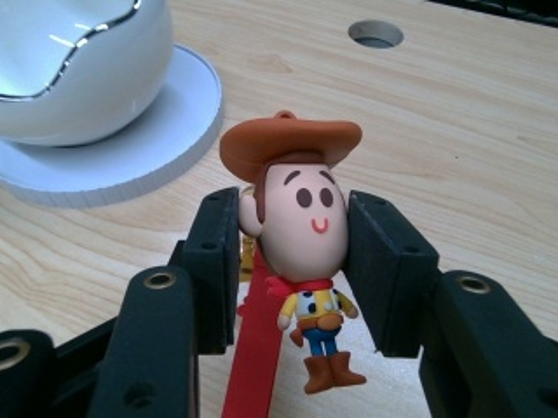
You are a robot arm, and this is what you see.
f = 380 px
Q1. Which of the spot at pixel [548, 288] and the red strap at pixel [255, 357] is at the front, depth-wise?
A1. red strap at pixel [255, 357]

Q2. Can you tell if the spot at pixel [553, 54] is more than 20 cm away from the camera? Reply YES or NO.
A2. YES

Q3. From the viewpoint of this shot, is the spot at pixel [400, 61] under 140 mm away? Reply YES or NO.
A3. NO

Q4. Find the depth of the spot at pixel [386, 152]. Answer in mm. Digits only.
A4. 255

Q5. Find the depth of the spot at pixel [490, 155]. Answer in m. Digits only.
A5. 0.256

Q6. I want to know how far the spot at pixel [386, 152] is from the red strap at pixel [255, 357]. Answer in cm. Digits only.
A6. 16.0

